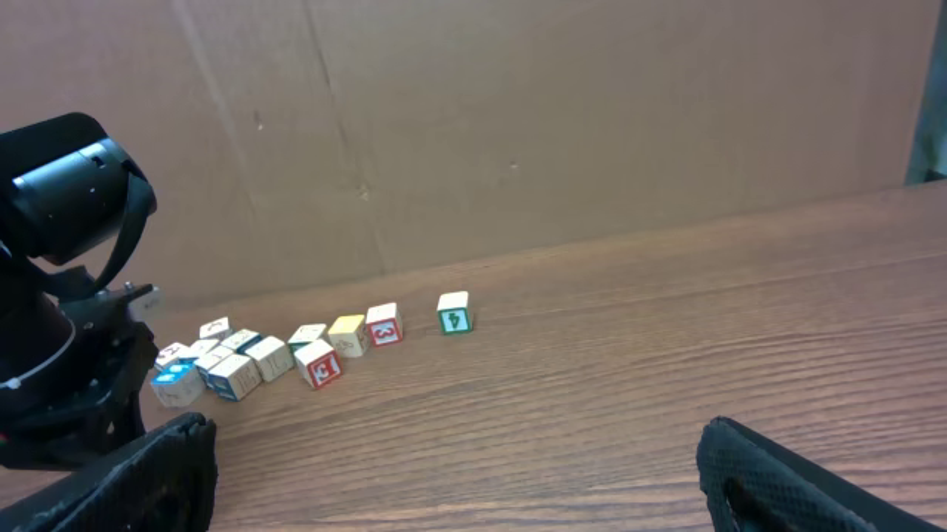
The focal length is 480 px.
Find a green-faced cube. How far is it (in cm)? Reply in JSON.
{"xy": [455, 319], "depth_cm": 47.6}
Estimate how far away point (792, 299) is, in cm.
42.6
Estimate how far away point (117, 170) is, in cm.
26.2
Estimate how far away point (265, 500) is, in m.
0.337
